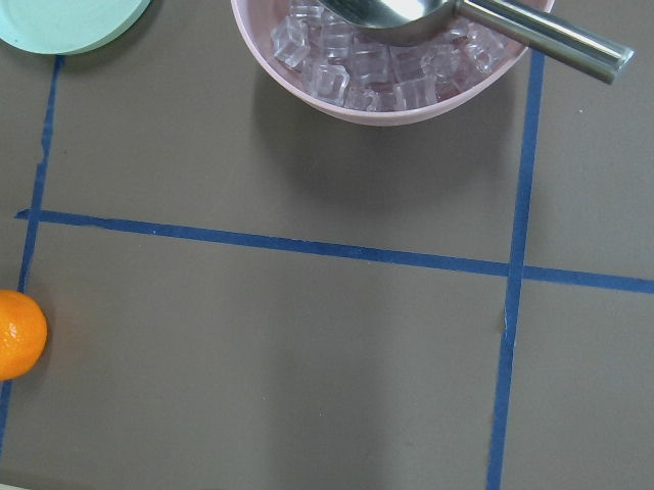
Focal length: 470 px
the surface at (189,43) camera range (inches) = 15.8
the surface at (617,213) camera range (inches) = 13.6
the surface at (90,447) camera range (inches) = 15.3
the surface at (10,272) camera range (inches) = 16.1
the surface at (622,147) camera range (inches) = 13.7
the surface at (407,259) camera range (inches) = 14.3
